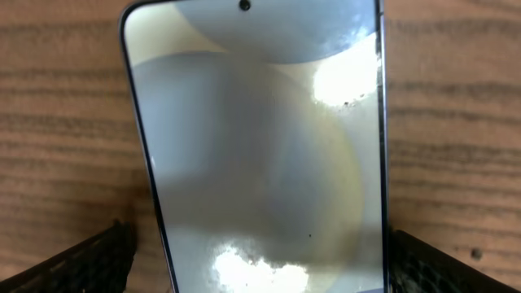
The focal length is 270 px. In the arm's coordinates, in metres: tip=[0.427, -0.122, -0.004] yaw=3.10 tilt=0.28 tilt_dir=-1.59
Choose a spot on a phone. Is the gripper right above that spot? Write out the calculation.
Phone: pixel (256, 72)
Where the gripper would land: (258, 239)
Error right in the picture ≈ -0.001 m
Error up in the picture ≈ 0.058 m
Picture right, in the arm's axes = (cos(yaw), sin(yaw)) = (cos(3.10), sin(3.10)) = (-0.999, 0.042)
Picture up, in the arm's axes = (-sin(yaw), cos(yaw)) = (-0.042, -0.999)
Move = error right × picture right + error up × picture up = -0.001 × (-0.999, 0.042) + 0.058 × (-0.042, -0.999) = (-0.001, -0.058) m
Target = tip + move = (0.427, -0.122) + (-0.001, -0.058) = (0.426, -0.180) m
Length of the move = √((-0.001)² + (-0.058)²) = 0.058 m
Lined up (within 0.02 m)? 0.058 ≥ 0.02, so no
